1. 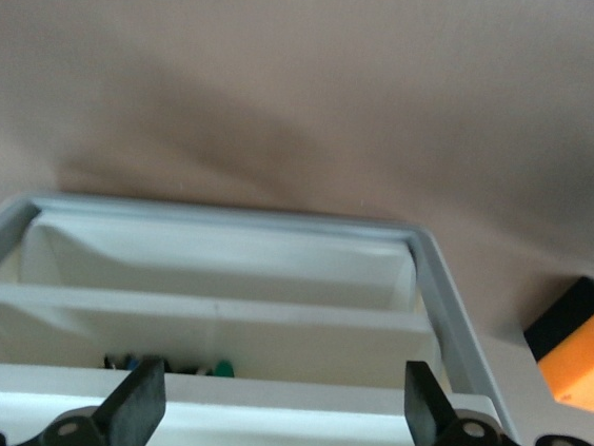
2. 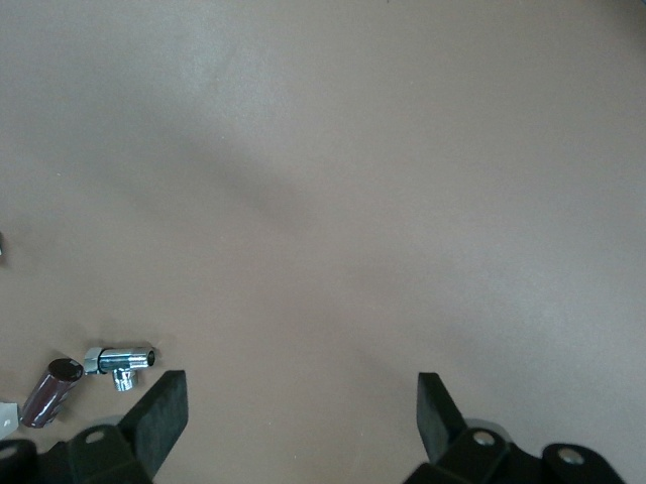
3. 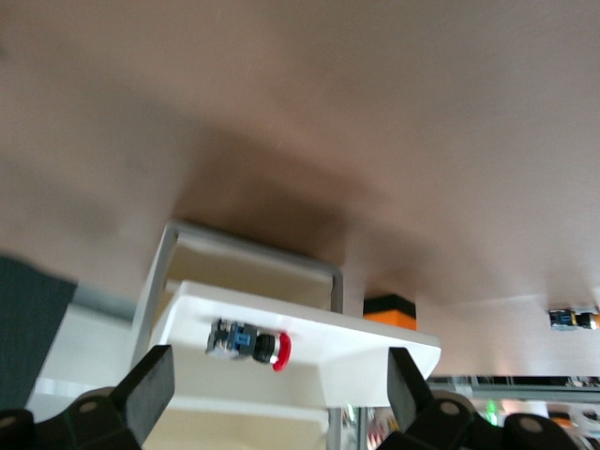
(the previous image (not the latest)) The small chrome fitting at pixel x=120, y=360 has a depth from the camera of 0.35 meters.
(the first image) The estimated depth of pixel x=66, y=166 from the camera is 0.28 meters.
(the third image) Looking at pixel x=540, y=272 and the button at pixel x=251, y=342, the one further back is pixel x=540, y=272.
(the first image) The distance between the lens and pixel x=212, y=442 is 0.17 meters.
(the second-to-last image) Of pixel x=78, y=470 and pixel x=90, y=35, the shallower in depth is pixel x=78, y=470.
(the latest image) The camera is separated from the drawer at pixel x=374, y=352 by 0.44 meters.
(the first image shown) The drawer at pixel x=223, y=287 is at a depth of 0.30 meters.
